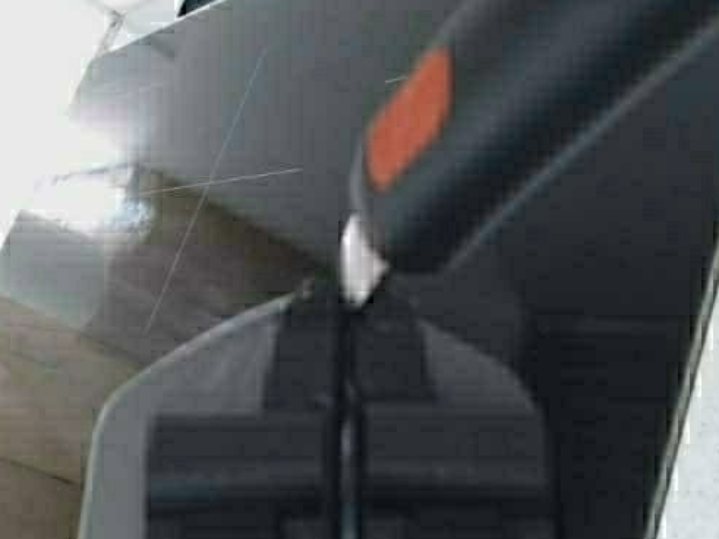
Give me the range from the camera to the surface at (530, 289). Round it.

I'd say 37 cm.

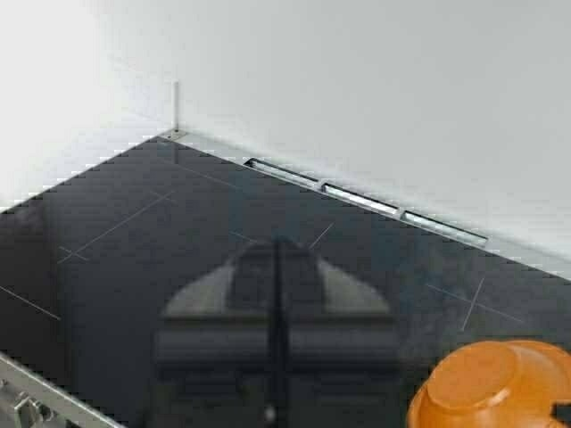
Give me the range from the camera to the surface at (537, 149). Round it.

I'd say 80 cm.

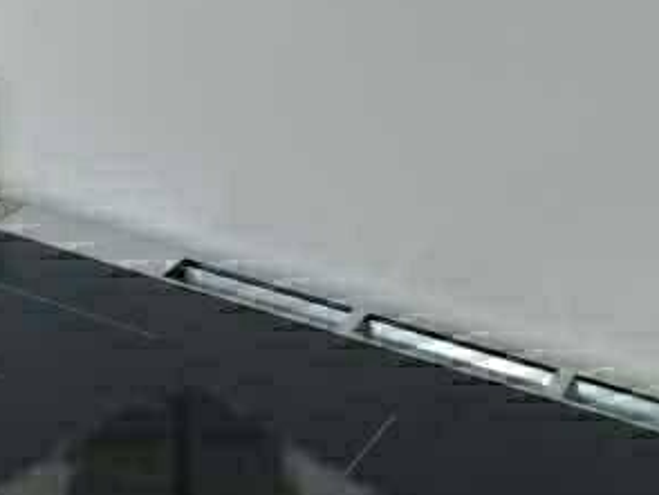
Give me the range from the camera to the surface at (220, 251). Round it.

I'd say 101 cm.

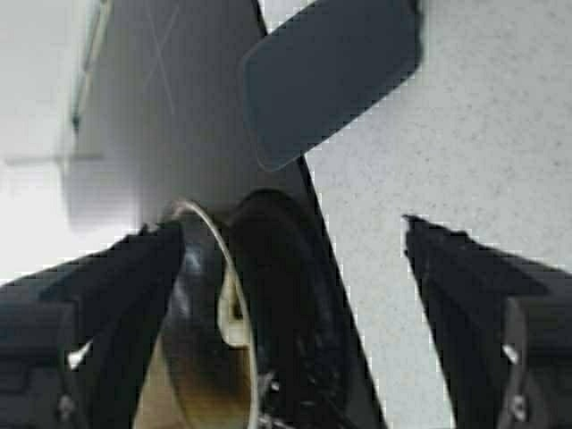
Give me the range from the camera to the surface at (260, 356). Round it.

I'd say 36 cm.

